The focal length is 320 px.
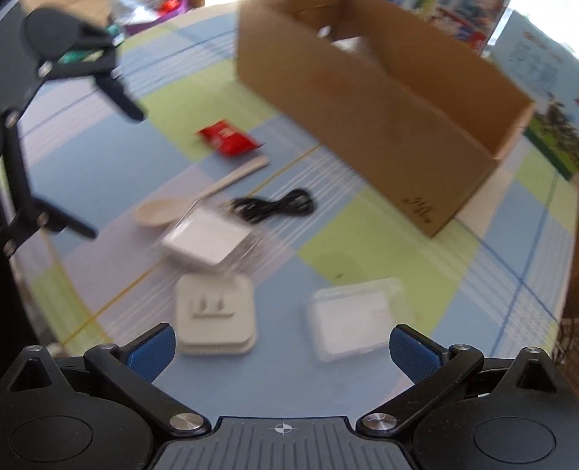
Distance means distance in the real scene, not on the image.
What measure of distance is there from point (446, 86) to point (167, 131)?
0.378m

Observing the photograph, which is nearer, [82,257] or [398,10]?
[82,257]

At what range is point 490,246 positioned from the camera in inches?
13.68

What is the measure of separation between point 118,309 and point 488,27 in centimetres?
66.5

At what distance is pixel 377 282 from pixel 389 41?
1.185ft

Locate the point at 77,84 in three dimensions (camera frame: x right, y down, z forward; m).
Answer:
(-0.303, -0.226, 0.380)

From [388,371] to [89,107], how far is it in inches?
18.13

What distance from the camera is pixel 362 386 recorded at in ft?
0.835

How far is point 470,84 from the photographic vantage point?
0.376 m

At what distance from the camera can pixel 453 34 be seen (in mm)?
474

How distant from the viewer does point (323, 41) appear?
0.277m

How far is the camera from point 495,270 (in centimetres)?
33.3

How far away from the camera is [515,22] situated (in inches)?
14.71

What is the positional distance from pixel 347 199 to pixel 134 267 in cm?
22.0

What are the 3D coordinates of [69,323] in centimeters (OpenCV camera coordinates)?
(-19.3, 7.6, 24.1)

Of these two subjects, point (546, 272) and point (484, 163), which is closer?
point (484, 163)

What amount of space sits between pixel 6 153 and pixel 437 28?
0.489 m

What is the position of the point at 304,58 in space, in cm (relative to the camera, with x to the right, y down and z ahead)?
(1.7, -18.1, 30.9)

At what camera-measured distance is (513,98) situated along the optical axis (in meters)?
0.335

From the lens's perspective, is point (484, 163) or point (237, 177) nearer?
point (484, 163)

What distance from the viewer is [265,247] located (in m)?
0.309
